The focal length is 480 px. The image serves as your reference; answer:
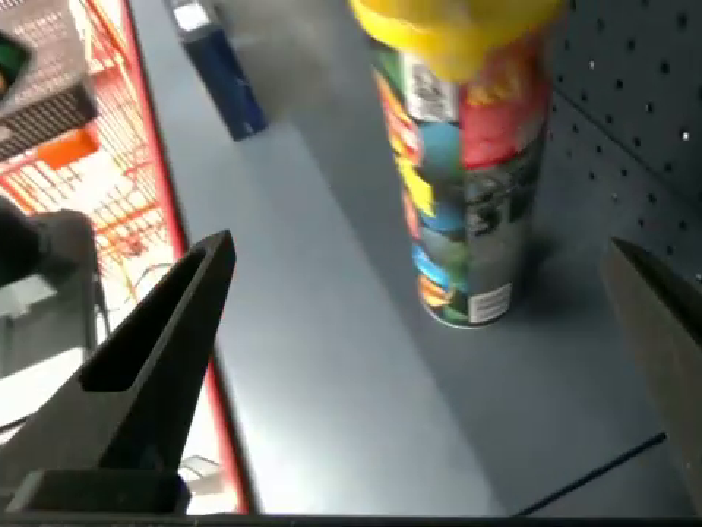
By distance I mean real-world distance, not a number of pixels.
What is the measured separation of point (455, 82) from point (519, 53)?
0.021 m

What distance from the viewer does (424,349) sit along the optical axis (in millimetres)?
307

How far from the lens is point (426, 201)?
8.04 inches

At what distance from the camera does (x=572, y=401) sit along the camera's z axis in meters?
0.268

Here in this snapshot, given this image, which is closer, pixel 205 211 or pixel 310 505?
pixel 310 505

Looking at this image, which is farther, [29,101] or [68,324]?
[29,101]

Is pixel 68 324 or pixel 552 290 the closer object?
pixel 552 290

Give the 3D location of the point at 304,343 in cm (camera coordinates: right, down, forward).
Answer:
(-3.0, 5.5, 32.9)

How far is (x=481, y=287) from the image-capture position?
25.6 cm

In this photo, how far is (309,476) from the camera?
0.923ft

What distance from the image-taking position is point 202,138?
19.02 inches

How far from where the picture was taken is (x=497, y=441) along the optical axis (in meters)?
0.266

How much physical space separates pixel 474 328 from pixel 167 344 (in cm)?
24.8

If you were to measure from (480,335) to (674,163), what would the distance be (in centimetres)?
15.0

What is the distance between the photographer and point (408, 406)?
290 mm

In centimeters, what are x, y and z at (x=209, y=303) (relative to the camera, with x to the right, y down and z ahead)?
(-3.0, 0.9, 10.5)

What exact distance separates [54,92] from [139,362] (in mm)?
769

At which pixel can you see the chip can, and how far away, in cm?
(470, 161), 17.8 cm
